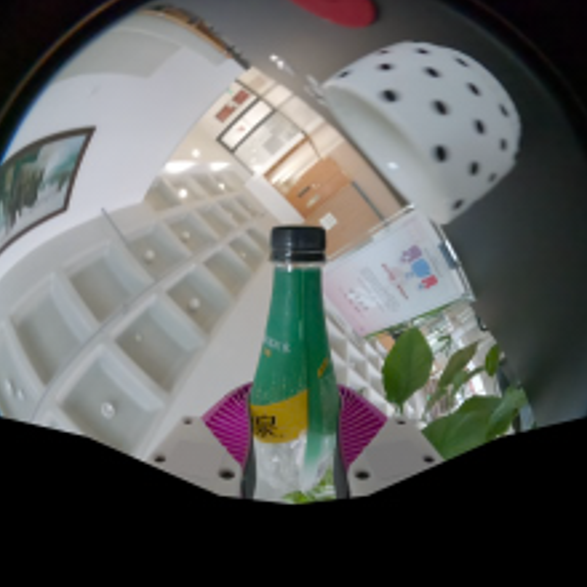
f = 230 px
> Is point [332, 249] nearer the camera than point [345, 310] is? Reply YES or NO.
NO.
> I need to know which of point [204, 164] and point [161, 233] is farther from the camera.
point [204, 164]
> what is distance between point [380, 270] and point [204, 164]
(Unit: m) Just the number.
6.56
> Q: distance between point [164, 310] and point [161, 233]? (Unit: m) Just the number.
1.53
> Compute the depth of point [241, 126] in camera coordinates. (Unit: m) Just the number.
5.74
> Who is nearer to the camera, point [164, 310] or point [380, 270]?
point [380, 270]
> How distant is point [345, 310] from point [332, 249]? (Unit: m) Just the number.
6.71
